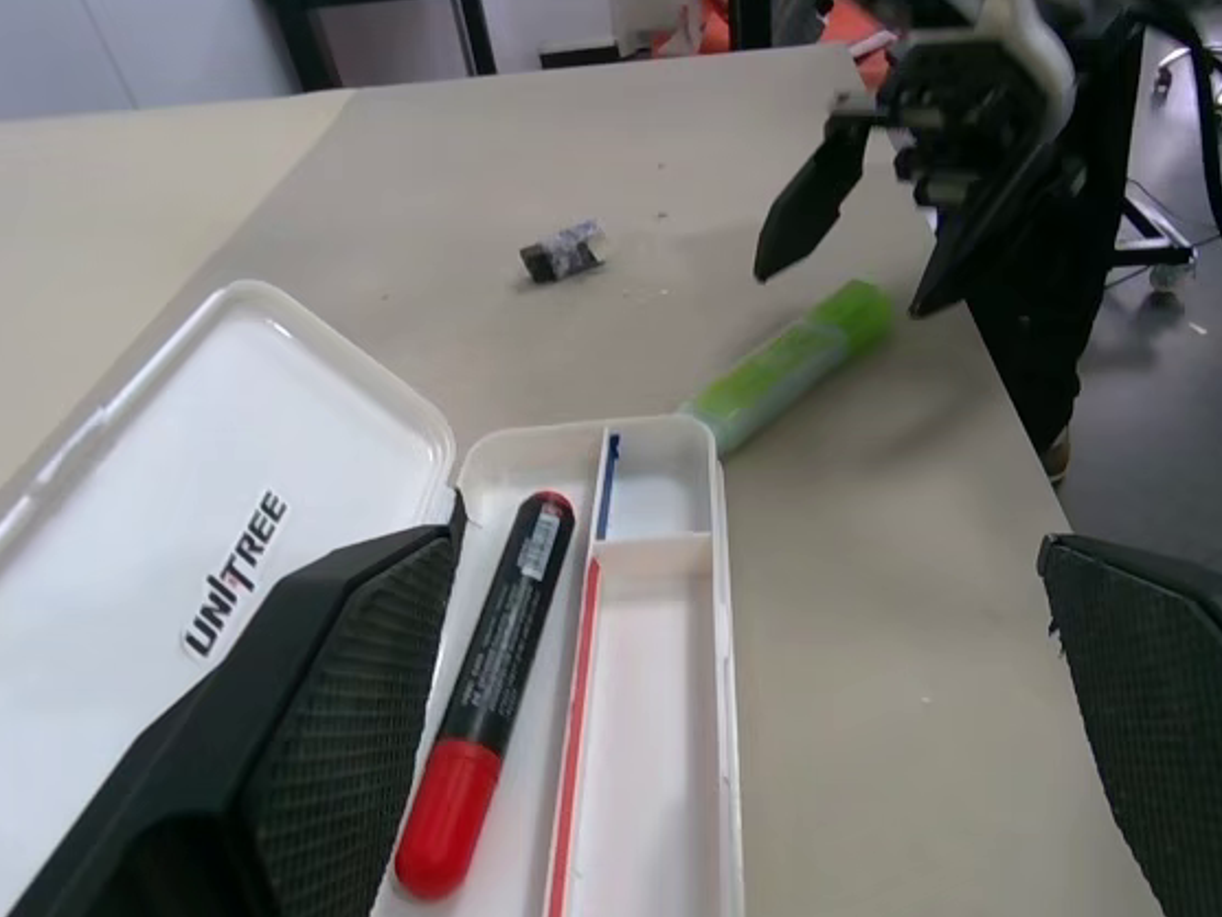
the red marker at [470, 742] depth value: 19.4cm
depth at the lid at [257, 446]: 21.8cm
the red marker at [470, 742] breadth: 1.6cm
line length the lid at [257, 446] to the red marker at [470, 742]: 9.4cm
